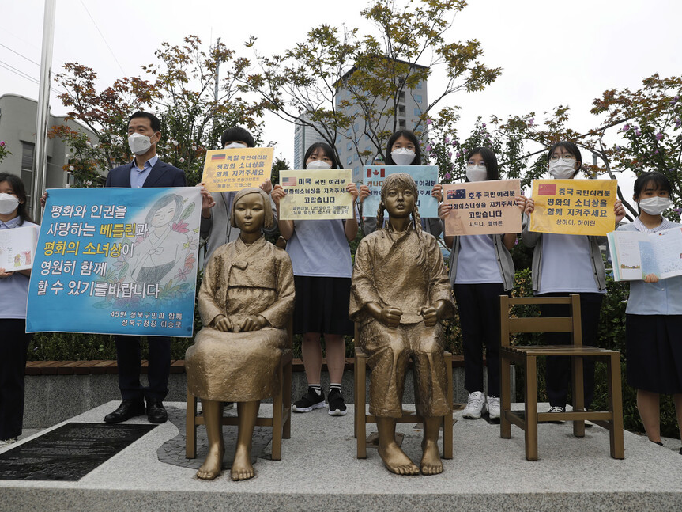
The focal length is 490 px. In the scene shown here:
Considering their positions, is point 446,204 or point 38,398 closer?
point 446,204

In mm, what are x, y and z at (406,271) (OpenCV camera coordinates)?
(482, 110, 3640)

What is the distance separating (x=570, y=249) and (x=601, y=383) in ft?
8.27

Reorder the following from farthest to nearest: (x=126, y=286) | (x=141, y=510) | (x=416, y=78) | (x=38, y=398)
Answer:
1. (x=416, y=78)
2. (x=38, y=398)
3. (x=126, y=286)
4. (x=141, y=510)

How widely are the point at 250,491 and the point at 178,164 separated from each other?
8658 mm

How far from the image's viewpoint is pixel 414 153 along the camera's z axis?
456 centimetres

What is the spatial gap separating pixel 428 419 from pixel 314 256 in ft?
5.81

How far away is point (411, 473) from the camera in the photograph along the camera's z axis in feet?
10.3

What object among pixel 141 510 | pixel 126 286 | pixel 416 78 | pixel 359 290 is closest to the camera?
pixel 141 510

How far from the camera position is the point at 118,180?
4657 mm

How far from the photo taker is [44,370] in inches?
220

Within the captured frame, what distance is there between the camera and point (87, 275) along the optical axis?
169 inches

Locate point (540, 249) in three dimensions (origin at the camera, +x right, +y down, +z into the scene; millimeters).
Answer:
(1792, -57, 4460)

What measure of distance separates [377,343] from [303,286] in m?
1.22

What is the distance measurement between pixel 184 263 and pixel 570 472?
11.0 ft

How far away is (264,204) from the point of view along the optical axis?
3.69 m

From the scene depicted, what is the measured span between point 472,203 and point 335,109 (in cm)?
632

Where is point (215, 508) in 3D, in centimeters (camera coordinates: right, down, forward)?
(-73, 146, 285)

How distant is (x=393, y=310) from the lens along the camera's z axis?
343 cm

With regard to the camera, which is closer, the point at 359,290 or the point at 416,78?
the point at 359,290

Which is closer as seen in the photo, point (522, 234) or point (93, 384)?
point (522, 234)

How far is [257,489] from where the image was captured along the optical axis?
2919mm

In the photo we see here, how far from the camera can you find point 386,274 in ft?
12.1
